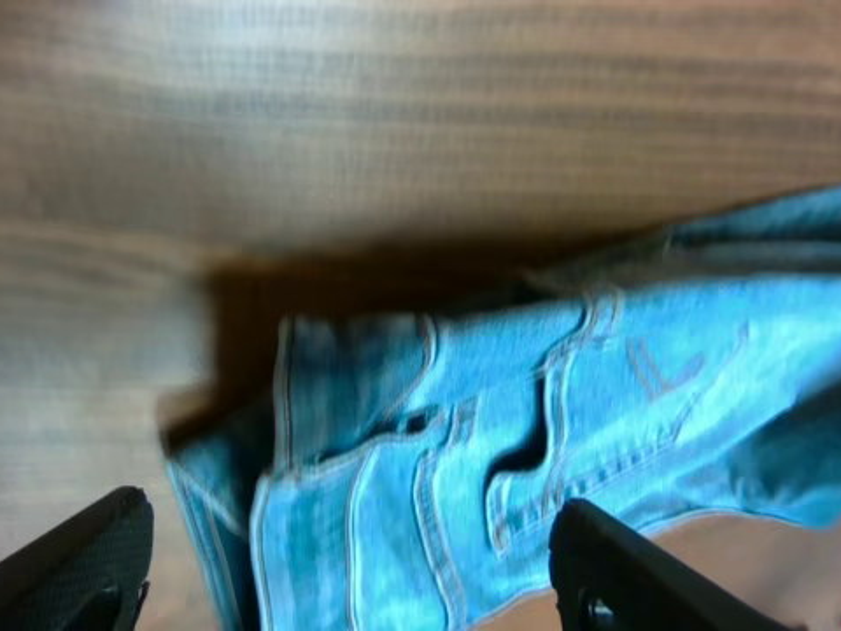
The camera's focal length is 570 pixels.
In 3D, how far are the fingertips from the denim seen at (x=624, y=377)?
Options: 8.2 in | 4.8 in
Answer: 8.2 in
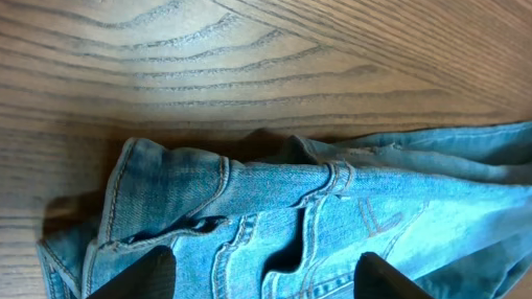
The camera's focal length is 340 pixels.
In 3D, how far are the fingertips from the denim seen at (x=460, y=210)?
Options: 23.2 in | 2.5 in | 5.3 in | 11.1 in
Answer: 11.1 in
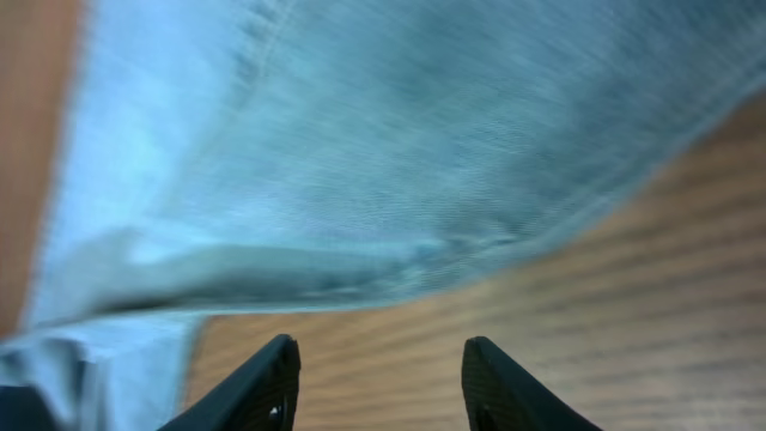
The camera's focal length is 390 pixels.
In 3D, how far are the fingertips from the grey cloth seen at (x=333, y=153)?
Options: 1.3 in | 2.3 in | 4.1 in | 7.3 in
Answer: 4.1 in
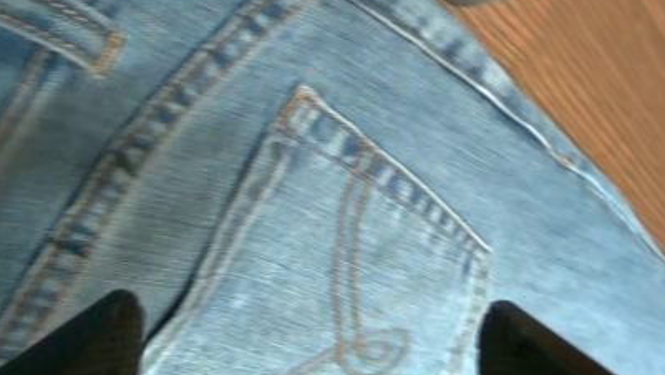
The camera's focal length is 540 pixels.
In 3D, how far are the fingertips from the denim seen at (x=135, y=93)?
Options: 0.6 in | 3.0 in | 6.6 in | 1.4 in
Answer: 3.0 in
